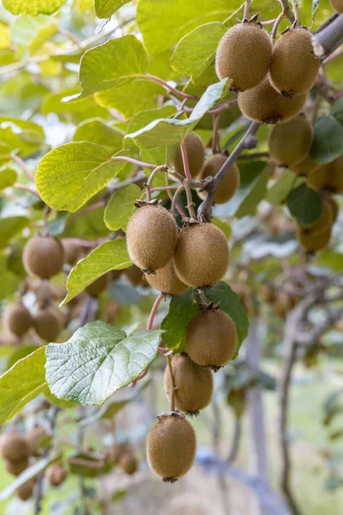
[request] What's the camera depth reading for the fruit stem at <172, 383>? A rough figure will do.
[reply] about 0.73 m
[request] What's the camera depth reading for the kiwi fruit cluster at <268, 69>? A rough figure will do.
[reply] about 0.67 m
[request] What's the camera depth reading for the green leaf at <98, 362>? A rough figure will do.
[reply] about 0.65 m
[request] What's the camera depth reading for point <194, 58>? A rough figure will do.
[reply] about 0.74 m
[request] What's the camera depth reading for the kiwi fruit at <269, 104>? A rough figure will do.
[reply] about 0.70 m
[request] What's the camera depth reading for point <297, 204>? A rough figure will do.
[reply] about 0.91 m
[request] Please report the distance between the lens and the brown fuzzy kiwi at <171, 446>. A rough figure will do.
[reply] about 0.71 m
